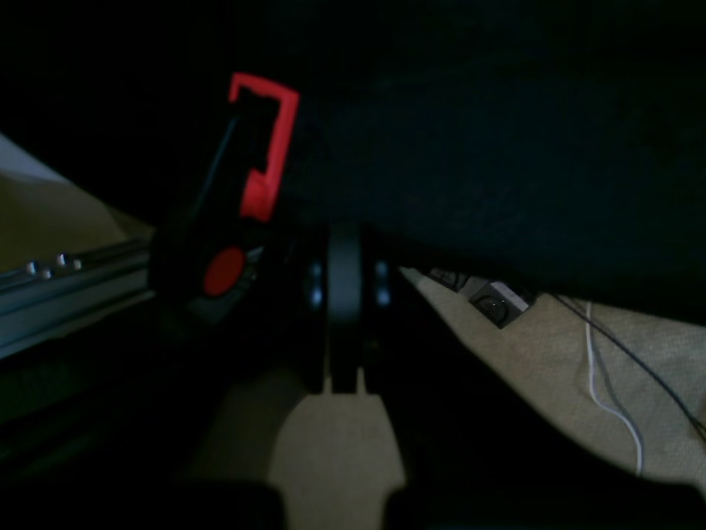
Question: If I'm looking through this camera, how far away is the point at 674,167, in inches? Use a full sentence.
Answer: The point at 674,167 appears at a camera distance of 4.1 inches.

Question: The point at 565,160 vs the point at 622,431: is the first one farther from the camera? Write 1 for yes and 0 for no.
Answer: 0

Question: what depth is the point at 379,260 at
[inches] Use a full sentence.
Answer: The point at 379,260 lies at roughly 3.8 inches from the camera.

Question: Depth to the point at 593,425, please. [inches] Tell me briefly.
Answer: The depth of the point at 593,425 is 33.3 inches.

Question: The point at 630,77 — depth, in inches? Use a full sentence.
Answer: From the look of it, the point at 630,77 is 4.1 inches from the camera.

Question: Depth to the point at 628,410, please. [inches] Use a full sentence.
Answer: In this image, the depth of the point at 628,410 is roughly 31.7 inches.

Question: Distance, the point at 628,410 to the point at 593,425, in inches? Use a full sentence.
Answer: Measured point to point, the point at 628,410 and the point at 593,425 are 3.0 inches apart.

